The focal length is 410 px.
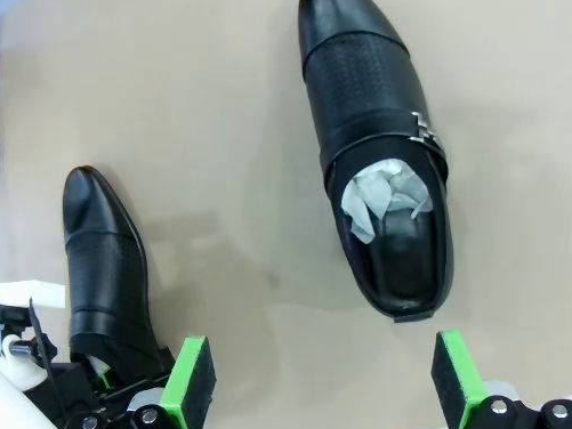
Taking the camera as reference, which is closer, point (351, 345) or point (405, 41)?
point (405, 41)

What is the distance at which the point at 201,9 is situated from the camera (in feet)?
1.17

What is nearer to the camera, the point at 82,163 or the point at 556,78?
the point at 556,78

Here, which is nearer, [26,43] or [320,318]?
[320,318]

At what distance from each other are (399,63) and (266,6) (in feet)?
0.46

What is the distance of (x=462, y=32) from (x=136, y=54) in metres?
0.30

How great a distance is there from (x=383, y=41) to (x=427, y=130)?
0.08 meters

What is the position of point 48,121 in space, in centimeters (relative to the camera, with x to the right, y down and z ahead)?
(-27.2, -10.7, 41.3)

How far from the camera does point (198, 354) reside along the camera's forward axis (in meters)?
0.13

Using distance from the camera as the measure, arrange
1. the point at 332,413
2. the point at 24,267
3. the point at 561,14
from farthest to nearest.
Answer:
the point at 24,267, the point at 332,413, the point at 561,14

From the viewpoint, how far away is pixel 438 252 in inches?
9.85

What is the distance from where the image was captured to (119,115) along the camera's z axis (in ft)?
1.27

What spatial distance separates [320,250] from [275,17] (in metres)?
0.21

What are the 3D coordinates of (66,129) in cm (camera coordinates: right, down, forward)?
(-24.2, -9.4, 40.8)

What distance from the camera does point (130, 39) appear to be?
0.38m

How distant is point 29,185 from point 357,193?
1.304 feet

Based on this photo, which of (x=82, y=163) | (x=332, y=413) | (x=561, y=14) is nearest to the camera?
(x=561, y=14)

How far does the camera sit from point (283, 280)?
0.36 m

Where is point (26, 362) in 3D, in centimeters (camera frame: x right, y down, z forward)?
(-18.0, 9.9, 23.4)

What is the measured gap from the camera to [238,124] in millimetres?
359

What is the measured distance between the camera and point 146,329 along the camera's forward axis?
36.6 cm

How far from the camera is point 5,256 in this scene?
45.8cm

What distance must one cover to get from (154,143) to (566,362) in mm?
445
